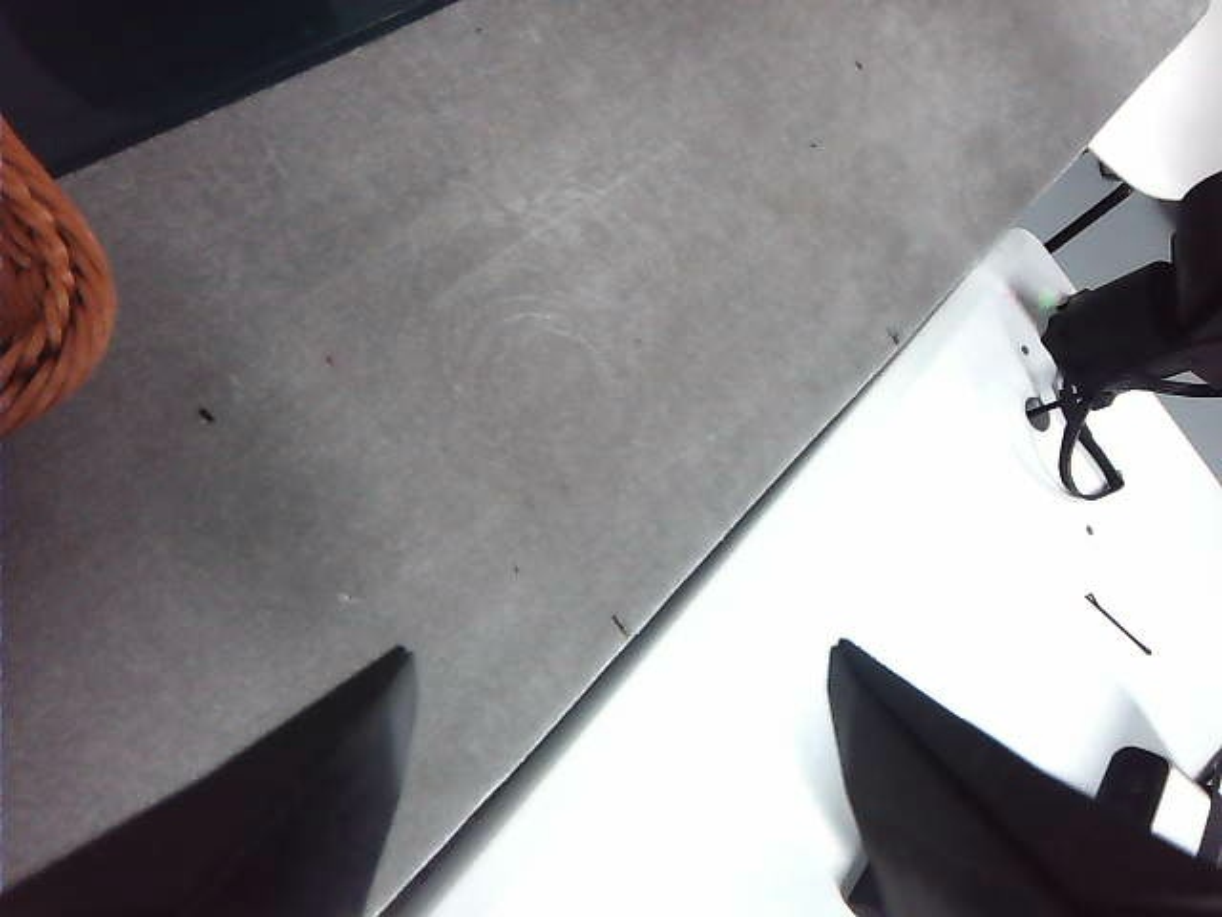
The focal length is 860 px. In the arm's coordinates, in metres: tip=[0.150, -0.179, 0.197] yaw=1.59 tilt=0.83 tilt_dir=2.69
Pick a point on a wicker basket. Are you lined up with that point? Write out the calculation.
Wicker basket: at (58, 285)
Spot straight below the gripper: (381, 733)
Error right in the image: about -0.097 m
Error up in the image: about 0.098 m
Image right, in the arm's axes = (cos(yaw), sin(yaw)) = (cos(1.59), sin(1.59)) = (-0.019, 1.000)
Image up, in the arm's axes = (-sin(yaw), cos(yaw)) = (-1.000, -0.019)
Move = error right * image right + error up * image up = -0.097 * (-0.019, 1.000) + 0.098 * (-1.000, -0.019) = (-0.096, -0.099) m
New position = tip + move = (0.150, -0.179) + (-0.096, -0.099) = (0.054, -0.278) m
Length of the move = sqrt((-0.096)^2 + (-0.099)^2) = 0.138 m
Lined up (within 0.02 m)? 0.138 >= 0.02, so no
